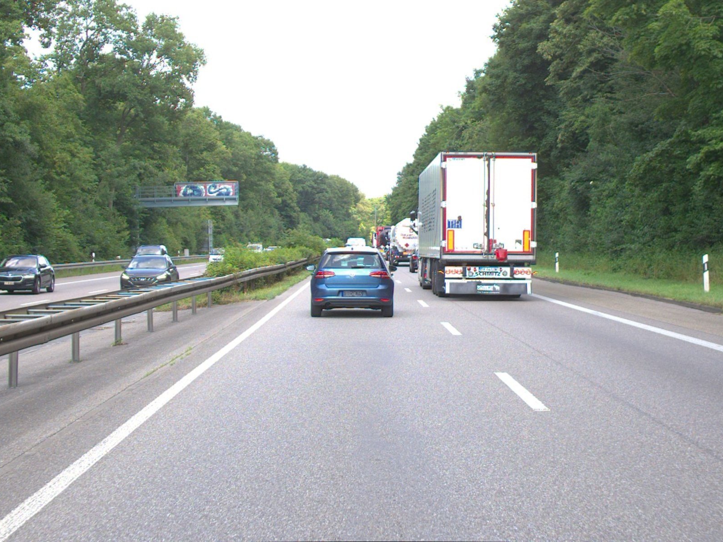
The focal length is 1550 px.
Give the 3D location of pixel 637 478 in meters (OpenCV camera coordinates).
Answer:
(1.79, 1.34, 10.02)

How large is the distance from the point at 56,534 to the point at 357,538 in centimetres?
157

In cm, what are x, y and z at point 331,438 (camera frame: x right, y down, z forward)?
(-23, 129, 1201)

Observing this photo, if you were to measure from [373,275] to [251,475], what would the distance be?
68.1ft

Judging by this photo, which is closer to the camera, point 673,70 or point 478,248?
point 478,248

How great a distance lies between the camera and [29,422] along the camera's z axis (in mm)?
13604

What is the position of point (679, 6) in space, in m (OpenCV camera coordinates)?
(9.10, -7.51, 44.19)

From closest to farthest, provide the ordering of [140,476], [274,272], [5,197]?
[140,476]
[274,272]
[5,197]

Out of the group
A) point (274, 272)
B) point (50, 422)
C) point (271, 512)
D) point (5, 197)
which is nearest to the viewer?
point (271, 512)

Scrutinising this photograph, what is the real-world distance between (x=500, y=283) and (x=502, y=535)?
3288 cm

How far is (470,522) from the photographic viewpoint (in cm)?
841

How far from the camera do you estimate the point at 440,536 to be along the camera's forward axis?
26.8 feet

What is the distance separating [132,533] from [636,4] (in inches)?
1769

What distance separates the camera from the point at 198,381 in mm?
16679

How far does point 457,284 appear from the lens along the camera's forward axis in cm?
4314

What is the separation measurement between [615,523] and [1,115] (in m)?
66.3

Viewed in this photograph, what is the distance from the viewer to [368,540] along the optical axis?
7936mm

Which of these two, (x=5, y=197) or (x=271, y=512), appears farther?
(x=5, y=197)

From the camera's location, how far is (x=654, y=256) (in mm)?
58773

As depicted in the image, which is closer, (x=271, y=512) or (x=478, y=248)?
(x=271, y=512)

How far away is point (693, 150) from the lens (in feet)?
175

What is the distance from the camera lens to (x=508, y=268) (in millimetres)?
40907

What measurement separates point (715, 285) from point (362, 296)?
55.1 ft
